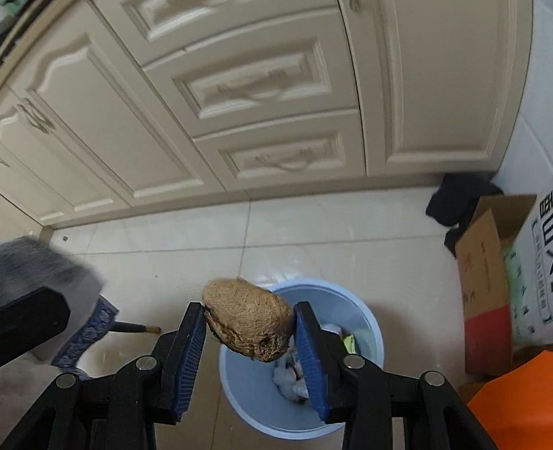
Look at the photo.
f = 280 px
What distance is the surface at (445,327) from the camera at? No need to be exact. 55 cm
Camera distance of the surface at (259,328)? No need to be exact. 10 cm
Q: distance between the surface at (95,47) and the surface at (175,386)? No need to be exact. 63 cm
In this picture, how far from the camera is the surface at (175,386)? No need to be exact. 7 cm
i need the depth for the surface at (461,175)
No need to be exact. 64 cm
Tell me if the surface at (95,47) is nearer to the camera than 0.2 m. No
